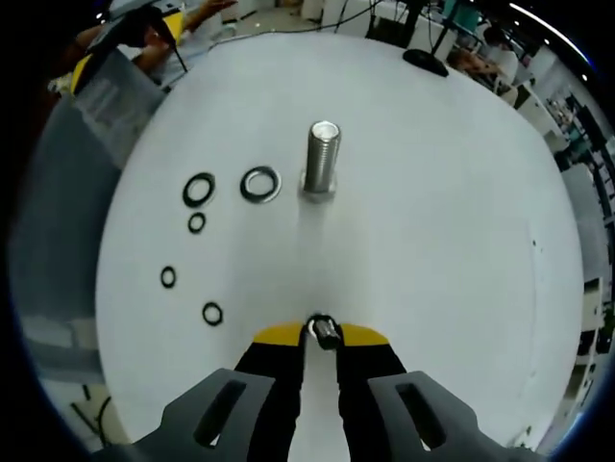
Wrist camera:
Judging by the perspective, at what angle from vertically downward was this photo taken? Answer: 18 degrees
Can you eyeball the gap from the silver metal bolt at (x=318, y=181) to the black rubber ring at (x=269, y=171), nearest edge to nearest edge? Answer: 0.019 m
